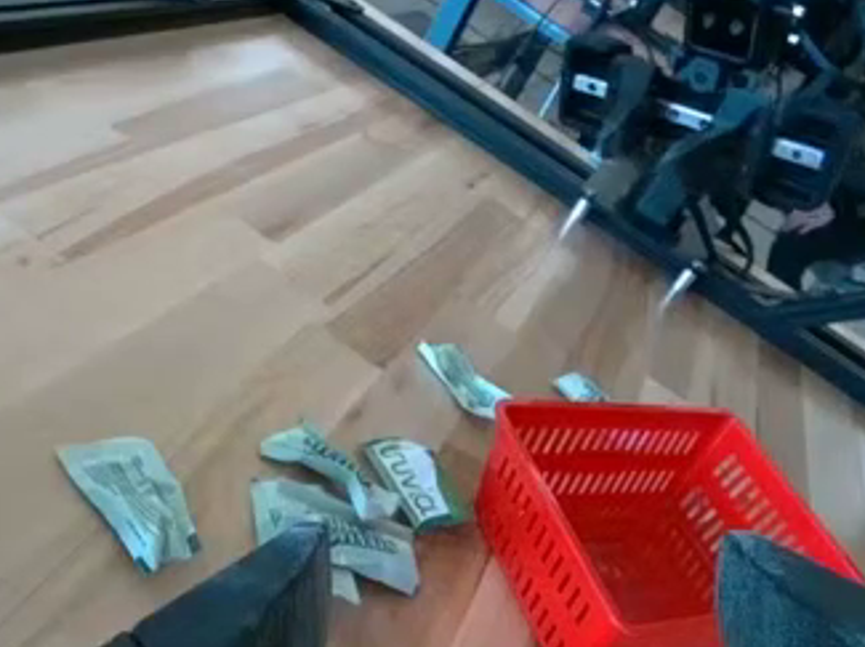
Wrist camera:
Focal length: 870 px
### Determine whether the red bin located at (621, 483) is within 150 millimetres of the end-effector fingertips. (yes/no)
no

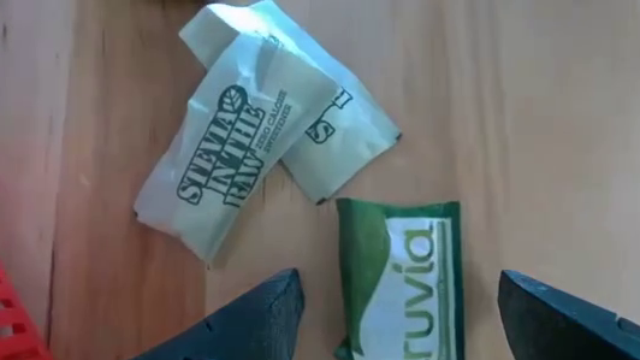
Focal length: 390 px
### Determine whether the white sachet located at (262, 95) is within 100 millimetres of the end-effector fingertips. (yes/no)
yes

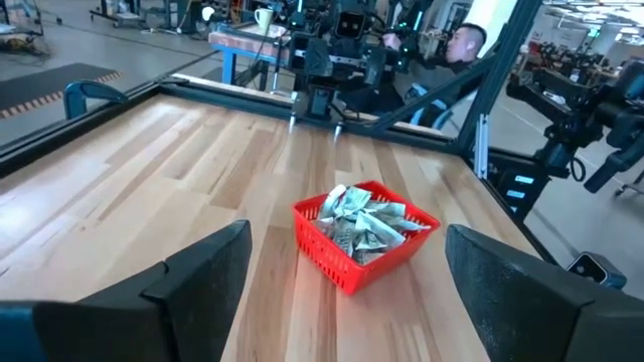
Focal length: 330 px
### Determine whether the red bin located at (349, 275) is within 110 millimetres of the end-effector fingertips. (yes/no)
no

